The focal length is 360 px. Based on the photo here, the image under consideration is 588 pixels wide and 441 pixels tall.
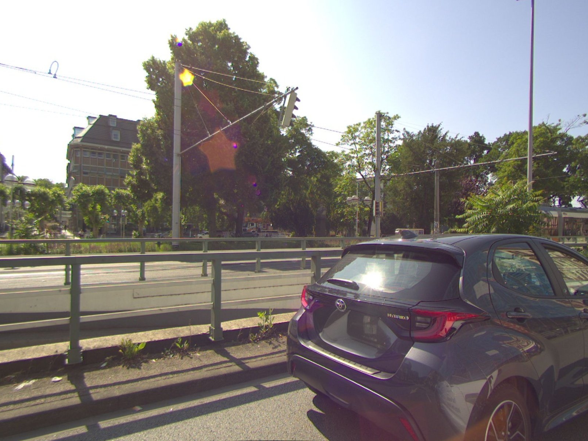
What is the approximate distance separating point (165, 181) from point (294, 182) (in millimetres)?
19904

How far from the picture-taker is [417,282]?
6.77 ft

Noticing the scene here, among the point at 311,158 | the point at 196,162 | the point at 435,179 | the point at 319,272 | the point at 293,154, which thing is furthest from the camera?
the point at 293,154

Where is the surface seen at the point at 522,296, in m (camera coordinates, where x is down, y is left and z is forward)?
(0.48, -1.49, 2.44)

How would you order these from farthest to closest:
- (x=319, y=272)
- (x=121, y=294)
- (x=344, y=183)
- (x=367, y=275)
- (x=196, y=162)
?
(x=344, y=183), (x=196, y=162), (x=121, y=294), (x=319, y=272), (x=367, y=275)

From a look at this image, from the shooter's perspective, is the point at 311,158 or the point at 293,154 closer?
the point at 311,158

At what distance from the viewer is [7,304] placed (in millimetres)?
6518

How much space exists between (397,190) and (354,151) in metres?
22.8

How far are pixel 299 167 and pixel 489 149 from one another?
52.6 metres

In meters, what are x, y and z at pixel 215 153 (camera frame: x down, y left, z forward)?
(-4.00, 4.84, 22.09)

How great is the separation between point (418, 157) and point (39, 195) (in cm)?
4332

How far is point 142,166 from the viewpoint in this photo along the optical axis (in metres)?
23.1

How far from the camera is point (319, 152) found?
134ft

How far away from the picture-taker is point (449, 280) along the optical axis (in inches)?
150

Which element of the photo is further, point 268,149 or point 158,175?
point 268,149

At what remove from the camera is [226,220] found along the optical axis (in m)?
49.3

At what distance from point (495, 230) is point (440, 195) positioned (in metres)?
28.2

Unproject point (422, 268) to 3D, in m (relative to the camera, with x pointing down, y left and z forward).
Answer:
(0.27, -0.76, 2.20)

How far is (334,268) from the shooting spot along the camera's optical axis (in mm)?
2370

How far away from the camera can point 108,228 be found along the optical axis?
61.0m

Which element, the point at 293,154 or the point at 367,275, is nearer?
the point at 367,275

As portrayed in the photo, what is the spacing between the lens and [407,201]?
35.9 m

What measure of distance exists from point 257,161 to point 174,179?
654cm
